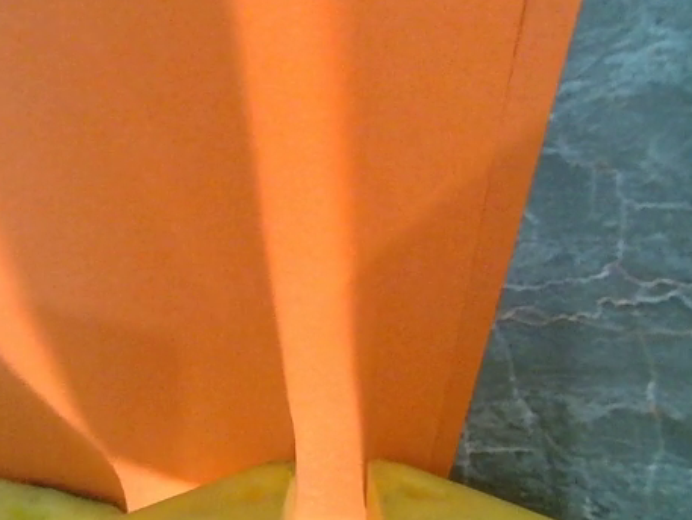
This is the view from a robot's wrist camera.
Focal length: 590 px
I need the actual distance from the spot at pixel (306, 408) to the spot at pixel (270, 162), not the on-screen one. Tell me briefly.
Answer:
The distance is about 3.6 centimetres.
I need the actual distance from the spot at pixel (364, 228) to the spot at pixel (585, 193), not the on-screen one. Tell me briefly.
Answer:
The distance is about 2.8 centimetres.
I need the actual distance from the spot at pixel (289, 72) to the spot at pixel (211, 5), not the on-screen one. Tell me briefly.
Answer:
The distance is about 1.4 centimetres.
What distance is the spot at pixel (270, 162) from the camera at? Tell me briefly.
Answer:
Around 8.2 centimetres.
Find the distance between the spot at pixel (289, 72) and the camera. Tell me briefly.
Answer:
The depth is 7.8 centimetres.
